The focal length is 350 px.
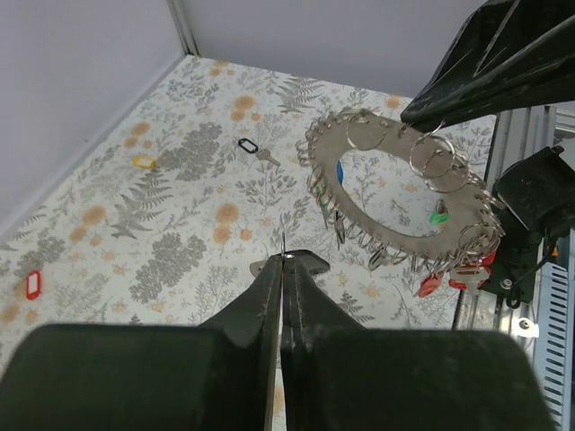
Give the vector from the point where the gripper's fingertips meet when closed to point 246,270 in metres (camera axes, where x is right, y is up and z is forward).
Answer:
(-0.060, -0.056, 0.369)

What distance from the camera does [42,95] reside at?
0.606 metres

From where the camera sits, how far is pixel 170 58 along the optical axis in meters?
0.845

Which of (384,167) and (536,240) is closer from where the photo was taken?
(536,240)

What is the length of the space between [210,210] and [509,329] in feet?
1.522

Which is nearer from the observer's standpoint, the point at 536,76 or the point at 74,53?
the point at 536,76

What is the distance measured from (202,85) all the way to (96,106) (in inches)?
8.79

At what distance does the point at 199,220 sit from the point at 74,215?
23.2 centimetres

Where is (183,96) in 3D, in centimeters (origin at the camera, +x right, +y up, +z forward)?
(-23.3, 27.2, 76.5)

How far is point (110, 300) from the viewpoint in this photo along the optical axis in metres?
0.512

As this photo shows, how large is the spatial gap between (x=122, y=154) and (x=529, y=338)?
0.728 meters

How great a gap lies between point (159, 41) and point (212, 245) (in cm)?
55.7

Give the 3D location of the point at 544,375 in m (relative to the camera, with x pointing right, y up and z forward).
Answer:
(0.301, -0.184, 0.407)

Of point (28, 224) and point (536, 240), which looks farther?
point (28, 224)

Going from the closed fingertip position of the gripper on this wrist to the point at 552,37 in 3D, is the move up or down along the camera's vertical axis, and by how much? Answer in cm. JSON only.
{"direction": "up", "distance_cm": 9.8}

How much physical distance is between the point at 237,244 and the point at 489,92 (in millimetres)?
428

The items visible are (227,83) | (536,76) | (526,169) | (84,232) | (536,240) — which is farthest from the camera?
(227,83)

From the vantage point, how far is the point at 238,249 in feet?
1.769

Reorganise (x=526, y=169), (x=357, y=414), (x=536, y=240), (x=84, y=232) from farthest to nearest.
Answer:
(x=84, y=232), (x=536, y=240), (x=526, y=169), (x=357, y=414)

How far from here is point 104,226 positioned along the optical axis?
58.6 centimetres

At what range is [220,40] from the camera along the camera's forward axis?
2.764ft

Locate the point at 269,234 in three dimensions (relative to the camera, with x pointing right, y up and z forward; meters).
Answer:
(-0.032, -0.023, 0.549)

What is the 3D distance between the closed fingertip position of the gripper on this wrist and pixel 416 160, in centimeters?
9.7

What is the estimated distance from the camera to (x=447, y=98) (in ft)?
0.570

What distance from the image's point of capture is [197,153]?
0.662 meters

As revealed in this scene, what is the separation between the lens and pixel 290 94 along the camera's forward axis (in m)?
0.733

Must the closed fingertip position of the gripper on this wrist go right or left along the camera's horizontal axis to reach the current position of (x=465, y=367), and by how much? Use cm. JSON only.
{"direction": "right", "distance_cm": 2.0}
